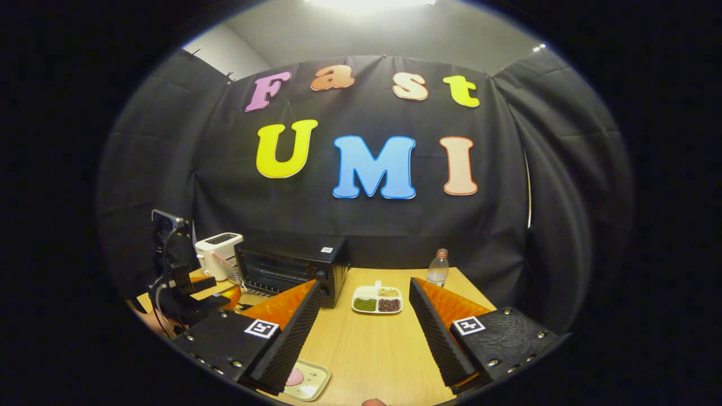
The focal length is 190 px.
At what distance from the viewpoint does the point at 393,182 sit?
0.722 meters

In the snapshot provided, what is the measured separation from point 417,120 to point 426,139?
0.376 feet

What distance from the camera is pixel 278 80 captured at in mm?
738

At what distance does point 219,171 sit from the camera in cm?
74.5

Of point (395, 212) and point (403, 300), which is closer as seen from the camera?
point (403, 300)

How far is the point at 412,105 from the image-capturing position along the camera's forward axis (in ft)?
2.318

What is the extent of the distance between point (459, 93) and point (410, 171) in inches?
24.51

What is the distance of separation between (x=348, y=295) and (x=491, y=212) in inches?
29.50

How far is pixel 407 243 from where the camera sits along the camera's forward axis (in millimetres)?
742

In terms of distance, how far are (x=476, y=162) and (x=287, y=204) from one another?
35.64 inches

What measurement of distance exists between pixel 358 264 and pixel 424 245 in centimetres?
30.7

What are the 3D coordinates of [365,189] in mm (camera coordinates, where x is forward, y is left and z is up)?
(731, -11, 82)

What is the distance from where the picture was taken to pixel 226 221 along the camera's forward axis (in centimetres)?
76.4

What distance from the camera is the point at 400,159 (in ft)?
2.348

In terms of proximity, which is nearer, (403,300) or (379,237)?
(403,300)

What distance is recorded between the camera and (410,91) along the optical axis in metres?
0.703

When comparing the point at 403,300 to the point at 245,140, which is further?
the point at 245,140

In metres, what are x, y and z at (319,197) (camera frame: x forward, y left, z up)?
(0.755, 0.187, 0.048)

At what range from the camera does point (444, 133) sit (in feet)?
2.309

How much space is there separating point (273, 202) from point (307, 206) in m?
0.178

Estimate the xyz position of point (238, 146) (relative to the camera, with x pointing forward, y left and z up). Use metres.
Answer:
(0.750, 0.672, 0.371)
